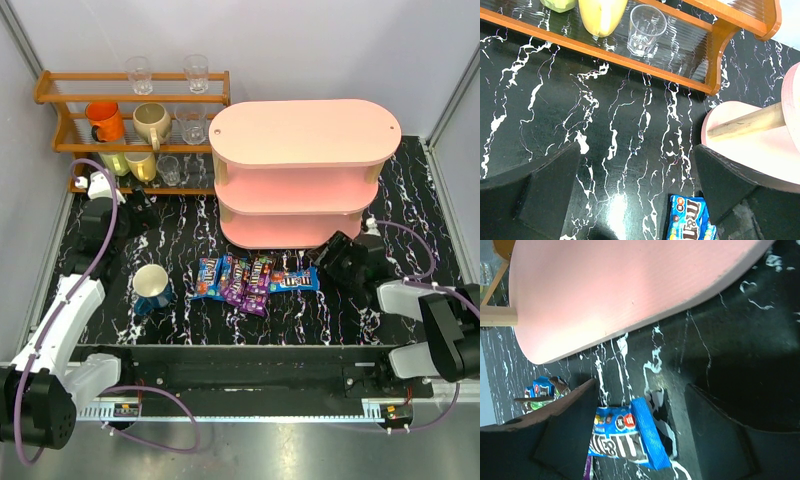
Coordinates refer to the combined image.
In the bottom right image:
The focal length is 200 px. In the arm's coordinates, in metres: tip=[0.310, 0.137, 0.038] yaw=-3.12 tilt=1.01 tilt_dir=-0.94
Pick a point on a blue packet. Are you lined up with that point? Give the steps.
Blue packet: at (622, 432)
Spot straight below the gripper: (661, 382)
Gap right in the image: about -0.027 m
Gap up in the image: about -0.046 m
Image right, in the arm's axes = (cos(yaw), sin(yaw)) = (cos(-3.12), sin(-3.12)) = (-1.000, -0.022)
Image up, in the arm's axes = (-sin(yaw), cos(yaw)) = (0.022, -1.000)
Move = gap right * image right + gap up * image up = -0.027 * (-1.000, -0.022) + (-0.046) * (0.022, -1.000) = (0.026, 0.047) m
Goal = tip + move = (0.310, 0.137) + (0.026, 0.047) = (0.336, 0.184) m
Distance to move = sqrt(0.026^2 + 0.047^2) = 0.054 m
Lined up (within 0.02 m)? 0.054 >= 0.02, so no
